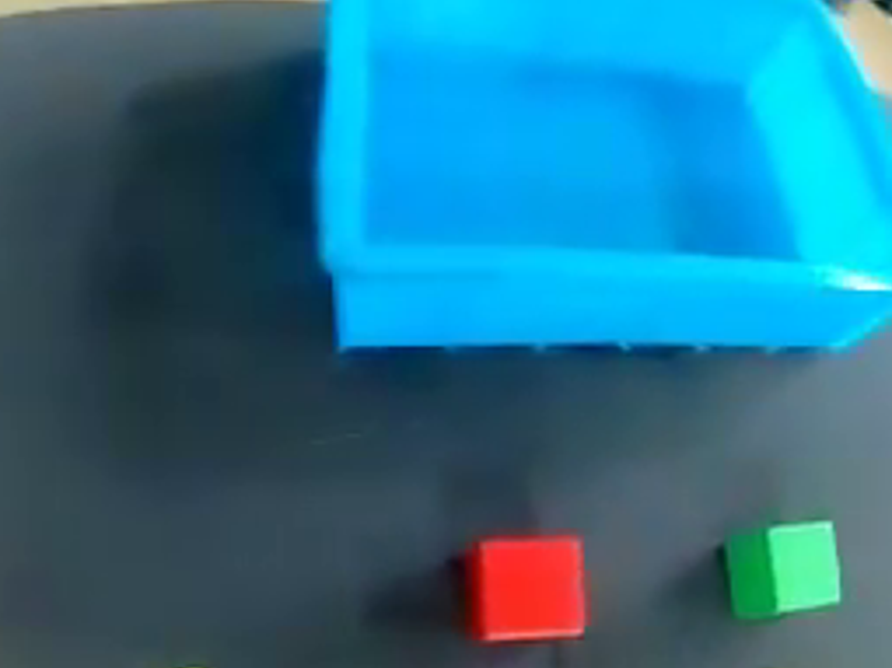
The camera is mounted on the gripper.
**What is the distance between the camera and the red cube seen at (526, 578)?**
8 inches

**Please give distance of the red cube seen at (526, 578) from the blue plastic box seen at (596, 141).**
8 inches

**Does the red cube seen at (526, 578) fit in 3.1 inches of space side to side? Return a boolean.**
True

